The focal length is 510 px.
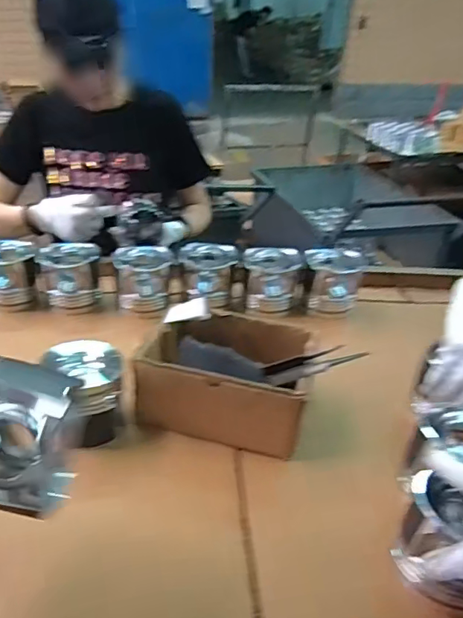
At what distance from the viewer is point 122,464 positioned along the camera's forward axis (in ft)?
1.79

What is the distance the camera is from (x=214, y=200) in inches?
113.14

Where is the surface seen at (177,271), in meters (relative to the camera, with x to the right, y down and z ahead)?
(-0.093, -0.057, 0.868)

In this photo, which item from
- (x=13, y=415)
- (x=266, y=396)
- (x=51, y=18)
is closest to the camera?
(x=13, y=415)

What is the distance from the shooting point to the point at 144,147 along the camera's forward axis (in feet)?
4.10

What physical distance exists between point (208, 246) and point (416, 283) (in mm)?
389

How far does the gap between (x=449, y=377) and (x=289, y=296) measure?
0.33 metres

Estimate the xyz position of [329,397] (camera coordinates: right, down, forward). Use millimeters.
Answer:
(122, 116, 661)

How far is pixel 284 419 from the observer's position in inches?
21.60

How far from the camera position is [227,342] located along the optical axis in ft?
2.21

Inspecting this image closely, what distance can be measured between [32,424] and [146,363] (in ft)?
0.95

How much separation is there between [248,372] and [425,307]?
0.41 meters

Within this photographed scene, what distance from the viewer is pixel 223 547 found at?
1.561 feet

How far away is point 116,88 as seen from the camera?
1161 millimetres

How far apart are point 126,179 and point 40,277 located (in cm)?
47.6

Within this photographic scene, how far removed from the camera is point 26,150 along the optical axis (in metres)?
1.21

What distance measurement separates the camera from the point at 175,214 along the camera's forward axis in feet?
4.42

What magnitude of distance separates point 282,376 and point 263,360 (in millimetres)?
101

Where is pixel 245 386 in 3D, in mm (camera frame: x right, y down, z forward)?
(12, 83, 532)

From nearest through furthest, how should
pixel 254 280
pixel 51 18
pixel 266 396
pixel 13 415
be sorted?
pixel 13 415 → pixel 266 396 → pixel 254 280 → pixel 51 18

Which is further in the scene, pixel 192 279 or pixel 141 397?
pixel 192 279

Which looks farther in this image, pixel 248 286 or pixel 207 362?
pixel 248 286

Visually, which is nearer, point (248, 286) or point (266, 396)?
point (266, 396)
